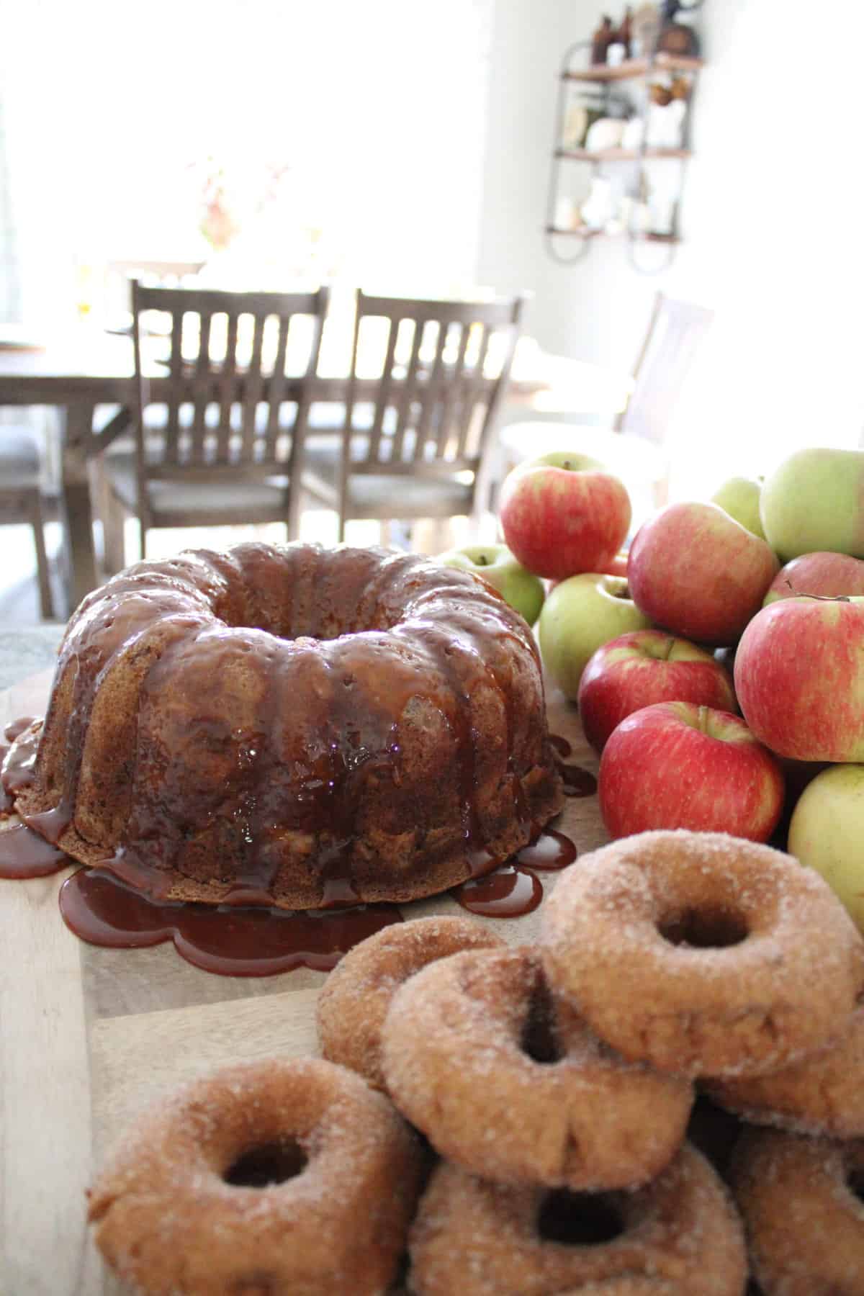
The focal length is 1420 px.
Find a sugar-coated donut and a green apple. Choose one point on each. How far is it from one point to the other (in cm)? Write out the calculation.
Sugar-coated donut: pixel (522, 1080), depth ≈ 39.8 cm
Green apple: pixel (585, 623), depth ≈ 70.8 cm
Offset across the image ≈ 14.2 cm
Depth offset = 70.8 − 39.8 = 31.0 cm
Straight-line distance = √(offset across the image² + depth offset²) = √(14.2² + 31.0²) = 34.1 cm
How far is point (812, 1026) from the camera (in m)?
0.40
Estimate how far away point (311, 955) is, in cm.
53.4
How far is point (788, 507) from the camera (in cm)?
62.6
